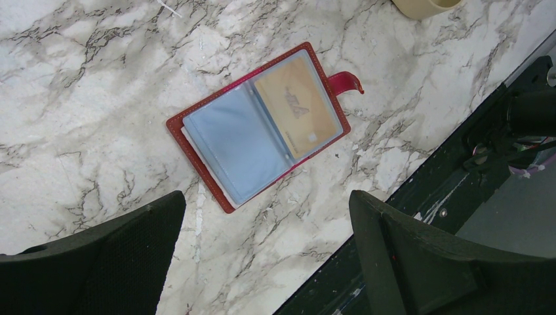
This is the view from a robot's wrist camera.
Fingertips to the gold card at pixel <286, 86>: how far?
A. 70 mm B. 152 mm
B
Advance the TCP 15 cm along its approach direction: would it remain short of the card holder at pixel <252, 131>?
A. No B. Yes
A
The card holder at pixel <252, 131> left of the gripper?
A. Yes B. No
A
